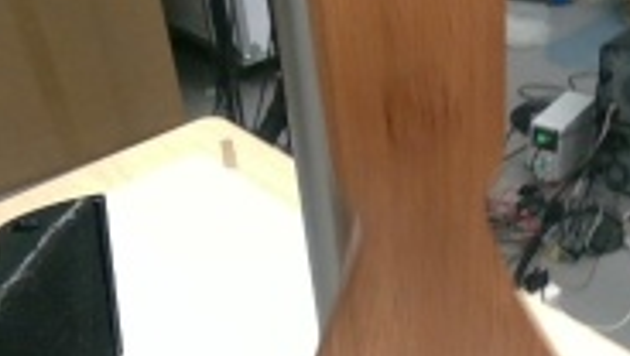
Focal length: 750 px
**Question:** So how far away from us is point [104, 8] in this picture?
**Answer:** Approx. 2.04 meters

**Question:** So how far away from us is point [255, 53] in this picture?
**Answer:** Approx. 2.29 meters

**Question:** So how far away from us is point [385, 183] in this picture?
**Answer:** Approx. 0.11 meters

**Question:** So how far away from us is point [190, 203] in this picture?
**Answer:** Approx. 0.69 meters

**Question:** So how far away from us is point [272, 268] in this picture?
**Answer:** Approx. 0.59 meters

